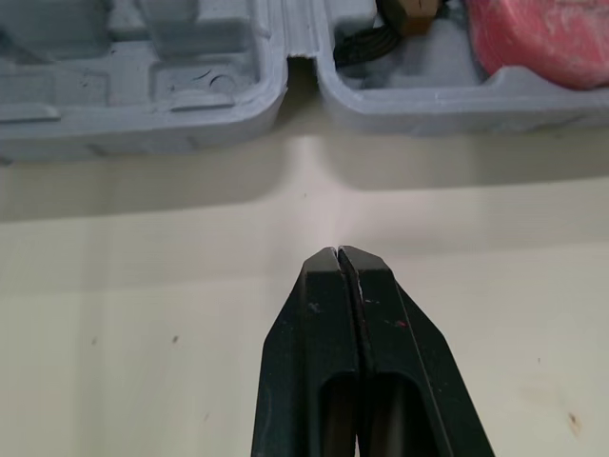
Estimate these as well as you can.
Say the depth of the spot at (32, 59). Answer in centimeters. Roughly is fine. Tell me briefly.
About 11 cm.
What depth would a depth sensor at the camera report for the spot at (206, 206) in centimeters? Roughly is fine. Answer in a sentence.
That's 11 cm.
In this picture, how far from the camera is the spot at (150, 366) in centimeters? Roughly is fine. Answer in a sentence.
Its depth is about 10 cm.
